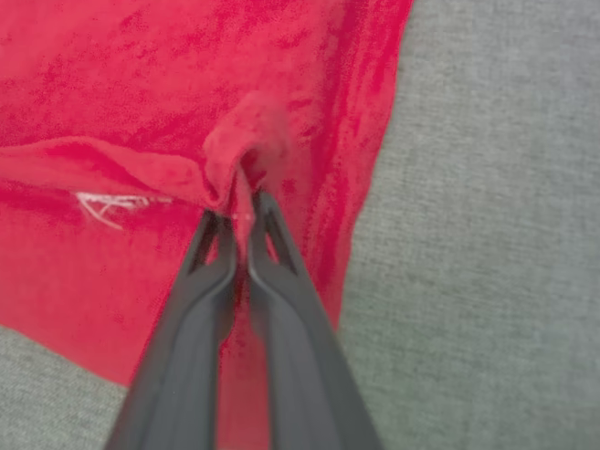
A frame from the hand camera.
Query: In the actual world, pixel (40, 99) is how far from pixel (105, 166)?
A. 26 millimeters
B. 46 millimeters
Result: B.
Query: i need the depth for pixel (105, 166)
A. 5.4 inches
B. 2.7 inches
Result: A.
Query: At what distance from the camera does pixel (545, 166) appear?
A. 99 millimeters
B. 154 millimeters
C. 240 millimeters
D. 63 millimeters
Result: B.
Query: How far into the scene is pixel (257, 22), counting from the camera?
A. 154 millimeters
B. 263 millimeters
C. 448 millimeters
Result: A.
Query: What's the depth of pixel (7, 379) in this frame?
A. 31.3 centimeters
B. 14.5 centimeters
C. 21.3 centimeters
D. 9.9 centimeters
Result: B.
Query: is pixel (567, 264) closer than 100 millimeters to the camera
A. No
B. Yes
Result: A.
